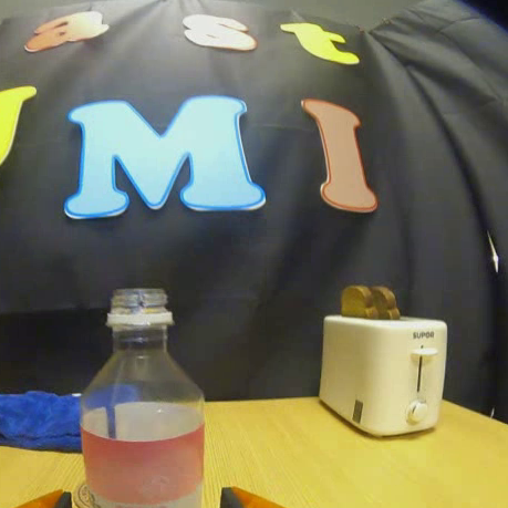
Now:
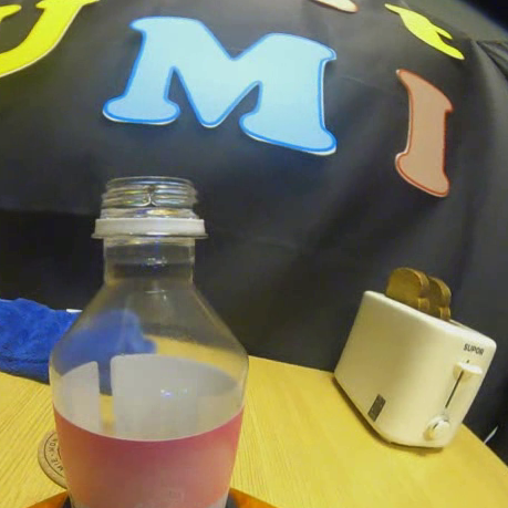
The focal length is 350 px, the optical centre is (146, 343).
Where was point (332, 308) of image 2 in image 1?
[302, 341]
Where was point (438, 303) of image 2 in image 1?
[385, 307]
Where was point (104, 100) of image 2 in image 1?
[64, 199]
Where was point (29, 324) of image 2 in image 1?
[43, 410]
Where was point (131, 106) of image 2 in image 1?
[87, 202]
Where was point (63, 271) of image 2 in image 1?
[57, 367]
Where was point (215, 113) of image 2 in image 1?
[158, 194]
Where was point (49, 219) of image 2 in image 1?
[43, 318]
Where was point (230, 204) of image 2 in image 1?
[191, 274]
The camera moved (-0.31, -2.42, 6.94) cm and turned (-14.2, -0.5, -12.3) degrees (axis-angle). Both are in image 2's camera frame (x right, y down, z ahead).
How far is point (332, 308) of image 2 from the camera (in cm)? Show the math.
Match in image 1: (302, 341)
Lens distortion: too large to triangulate
Estimated depth ≈ 50.0 cm
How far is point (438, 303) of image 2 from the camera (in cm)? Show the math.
Match in image 1: (385, 307)
Lens distortion: too large to triangulate
Estimated depth ≈ 30.2 cm
